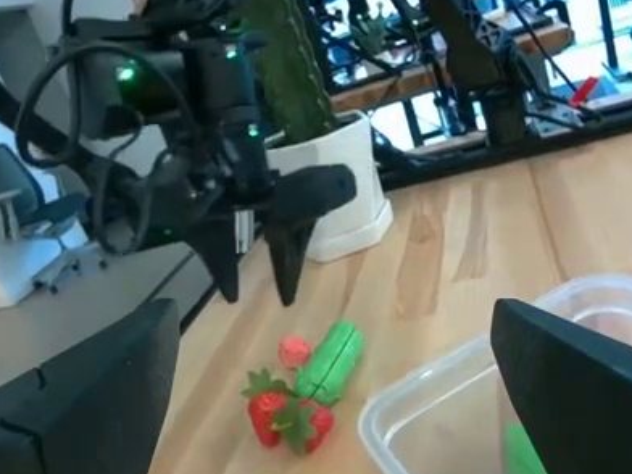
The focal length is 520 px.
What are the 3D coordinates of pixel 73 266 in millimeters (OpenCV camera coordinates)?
(-1815, 222, 3855)

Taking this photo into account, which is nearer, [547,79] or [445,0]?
[445,0]

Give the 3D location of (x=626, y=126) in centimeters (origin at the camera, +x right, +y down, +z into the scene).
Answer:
(37.8, -13.5, 64.5)

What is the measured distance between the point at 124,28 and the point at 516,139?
1.721 feet

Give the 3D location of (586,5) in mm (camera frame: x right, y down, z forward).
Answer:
(1773, -1522, 3461)

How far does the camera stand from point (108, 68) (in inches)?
12.32

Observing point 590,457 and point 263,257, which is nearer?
point 590,457

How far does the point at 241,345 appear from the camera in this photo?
49.6 cm

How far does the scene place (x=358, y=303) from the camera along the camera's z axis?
1.621ft

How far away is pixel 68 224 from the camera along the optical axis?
3.676 metres

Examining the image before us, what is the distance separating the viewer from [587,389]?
0.081 meters

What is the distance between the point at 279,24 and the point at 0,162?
365.8 centimetres

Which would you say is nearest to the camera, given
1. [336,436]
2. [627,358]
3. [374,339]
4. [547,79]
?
[627,358]

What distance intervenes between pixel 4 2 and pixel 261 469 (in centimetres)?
460.0

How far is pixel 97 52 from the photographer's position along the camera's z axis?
310mm

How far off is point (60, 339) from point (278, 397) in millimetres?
2805

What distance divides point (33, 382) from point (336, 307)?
441 mm

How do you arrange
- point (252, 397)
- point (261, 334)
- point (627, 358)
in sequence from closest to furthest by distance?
1. point (627, 358)
2. point (252, 397)
3. point (261, 334)

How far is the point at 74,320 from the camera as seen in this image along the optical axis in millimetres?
2986

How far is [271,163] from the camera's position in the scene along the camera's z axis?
0.577 meters

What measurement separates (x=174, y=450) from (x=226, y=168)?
212mm

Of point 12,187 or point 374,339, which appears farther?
point 12,187

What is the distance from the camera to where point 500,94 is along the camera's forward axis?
0.660 metres
